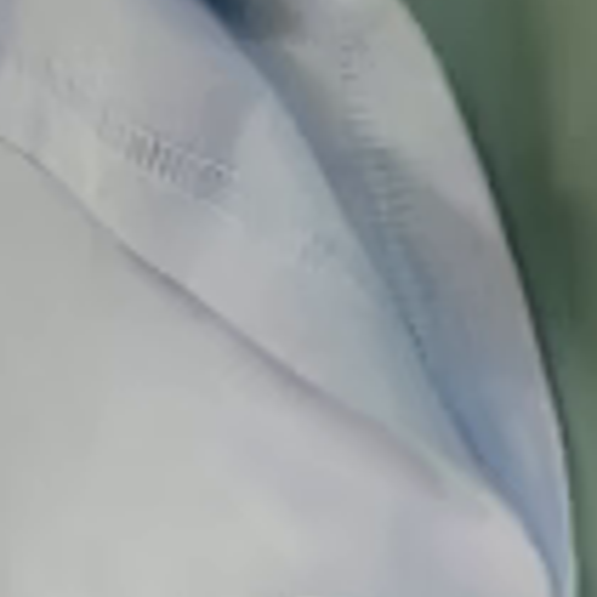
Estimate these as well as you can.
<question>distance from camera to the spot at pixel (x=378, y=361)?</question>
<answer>Roughly 8.9 in.</answer>
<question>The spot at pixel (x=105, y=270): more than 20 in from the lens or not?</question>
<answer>No.</answer>
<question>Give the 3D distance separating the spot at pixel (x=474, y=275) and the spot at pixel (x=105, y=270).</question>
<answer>Roughly 3.1 in.</answer>
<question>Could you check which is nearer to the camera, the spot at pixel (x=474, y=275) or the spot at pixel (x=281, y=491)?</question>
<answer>The spot at pixel (x=474, y=275).</answer>
